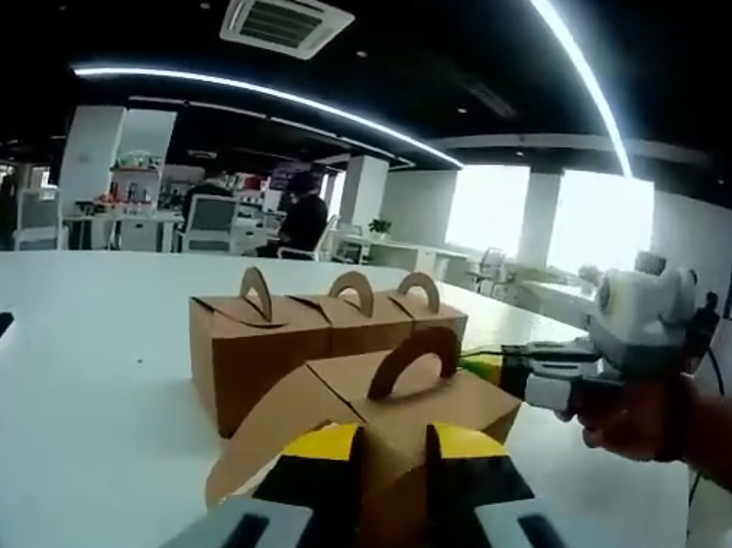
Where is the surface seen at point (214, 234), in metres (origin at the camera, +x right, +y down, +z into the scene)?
(-1.276, -0.338, 2.339)

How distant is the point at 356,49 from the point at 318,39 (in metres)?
0.541

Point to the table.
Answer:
[75, 408]

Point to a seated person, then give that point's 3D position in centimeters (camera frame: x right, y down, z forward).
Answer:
(304, 220), at (-48.9, -42.4, 237.0)

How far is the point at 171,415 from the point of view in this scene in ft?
0.625

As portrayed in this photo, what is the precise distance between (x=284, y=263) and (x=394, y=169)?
551.9 centimetres

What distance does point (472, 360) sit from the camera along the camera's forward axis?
0.201 metres

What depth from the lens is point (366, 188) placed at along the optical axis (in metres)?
5.688

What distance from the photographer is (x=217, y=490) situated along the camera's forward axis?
10.6cm

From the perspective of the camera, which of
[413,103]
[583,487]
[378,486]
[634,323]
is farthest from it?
[413,103]

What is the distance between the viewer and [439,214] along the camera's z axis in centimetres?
527.4

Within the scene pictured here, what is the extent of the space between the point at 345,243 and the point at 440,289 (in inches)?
144.88

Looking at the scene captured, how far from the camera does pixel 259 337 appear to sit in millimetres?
198

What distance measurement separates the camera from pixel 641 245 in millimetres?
2831

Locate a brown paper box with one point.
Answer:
[394,415]

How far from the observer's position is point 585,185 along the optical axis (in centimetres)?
347.2

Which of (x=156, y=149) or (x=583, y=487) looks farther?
(x=156, y=149)

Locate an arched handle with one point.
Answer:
[411, 354]

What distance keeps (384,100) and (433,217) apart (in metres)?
2.483

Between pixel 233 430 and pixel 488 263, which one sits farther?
pixel 488 263

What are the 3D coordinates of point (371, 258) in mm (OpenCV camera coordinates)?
(77, -240, 4650)
